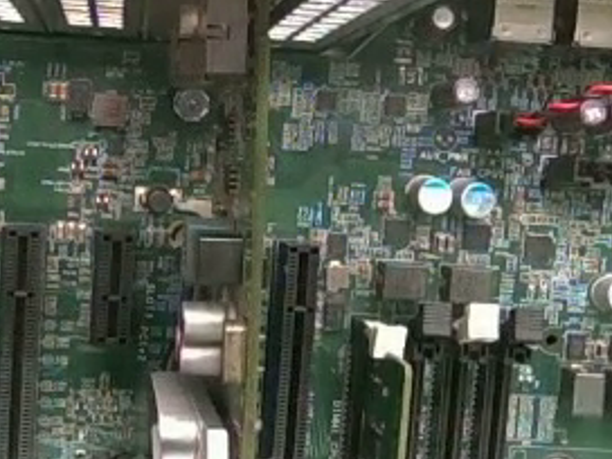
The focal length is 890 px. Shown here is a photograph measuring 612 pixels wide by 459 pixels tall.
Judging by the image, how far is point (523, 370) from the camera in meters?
0.220

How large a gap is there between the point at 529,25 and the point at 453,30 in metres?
0.019

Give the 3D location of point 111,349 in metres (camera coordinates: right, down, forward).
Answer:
(-0.045, 0.028, 0.200)

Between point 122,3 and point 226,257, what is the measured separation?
48 millimetres

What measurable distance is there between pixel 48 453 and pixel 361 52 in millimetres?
117

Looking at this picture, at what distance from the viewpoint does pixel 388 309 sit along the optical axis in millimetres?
212

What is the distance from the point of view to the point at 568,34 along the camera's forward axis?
0.204m

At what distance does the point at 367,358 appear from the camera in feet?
0.659

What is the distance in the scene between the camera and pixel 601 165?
0.208m

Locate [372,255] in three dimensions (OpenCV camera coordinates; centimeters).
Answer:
(1.5, 0.6, 21.1)

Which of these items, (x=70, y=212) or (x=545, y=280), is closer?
(x=70, y=212)

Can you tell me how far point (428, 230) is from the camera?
0.699ft

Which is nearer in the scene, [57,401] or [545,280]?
[57,401]

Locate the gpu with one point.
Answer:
[248, 336]

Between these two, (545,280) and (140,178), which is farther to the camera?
(545,280)

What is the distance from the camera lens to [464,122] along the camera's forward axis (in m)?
0.213

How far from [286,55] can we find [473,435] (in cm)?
9.9

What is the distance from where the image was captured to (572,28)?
20.3 cm
